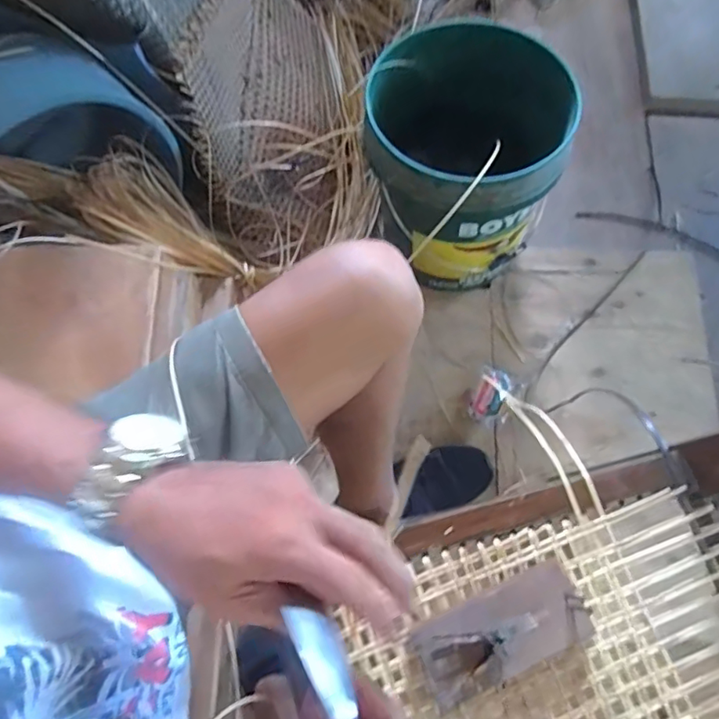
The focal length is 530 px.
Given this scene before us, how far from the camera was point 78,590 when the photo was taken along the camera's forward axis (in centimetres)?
36.0

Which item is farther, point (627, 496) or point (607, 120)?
point (607, 120)

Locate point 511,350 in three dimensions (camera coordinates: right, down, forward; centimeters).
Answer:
(26.6, -1.6, 91.3)

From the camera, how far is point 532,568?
16.64 inches

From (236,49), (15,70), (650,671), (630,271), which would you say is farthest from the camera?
(630,271)

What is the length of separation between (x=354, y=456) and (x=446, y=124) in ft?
1.812

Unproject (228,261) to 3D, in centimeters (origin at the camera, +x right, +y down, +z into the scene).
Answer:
(-18.9, -14.2, 78.4)

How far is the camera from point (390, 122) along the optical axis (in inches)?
32.82

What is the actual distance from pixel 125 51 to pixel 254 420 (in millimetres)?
554

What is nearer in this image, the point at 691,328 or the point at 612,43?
the point at 691,328

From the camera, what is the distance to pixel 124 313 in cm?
61.9

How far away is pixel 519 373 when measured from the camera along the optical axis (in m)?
0.907

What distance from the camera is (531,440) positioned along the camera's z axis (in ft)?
2.782

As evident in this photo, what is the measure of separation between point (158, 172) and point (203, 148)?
7.4 cm

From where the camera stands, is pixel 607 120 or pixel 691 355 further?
pixel 607 120

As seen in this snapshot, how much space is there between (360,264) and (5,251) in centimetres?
46.6

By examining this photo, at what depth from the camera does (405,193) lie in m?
0.729

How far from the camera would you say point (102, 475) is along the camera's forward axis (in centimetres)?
29.2

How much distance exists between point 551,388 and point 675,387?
0.692 ft

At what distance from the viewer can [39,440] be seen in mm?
298

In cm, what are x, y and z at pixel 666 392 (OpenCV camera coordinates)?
(52.7, 5.5, 88.0)

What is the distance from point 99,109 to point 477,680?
0.740m

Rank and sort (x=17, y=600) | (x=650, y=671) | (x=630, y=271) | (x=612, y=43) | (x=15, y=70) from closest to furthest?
(x=17, y=600)
(x=650, y=671)
(x=15, y=70)
(x=630, y=271)
(x=612, y=43)
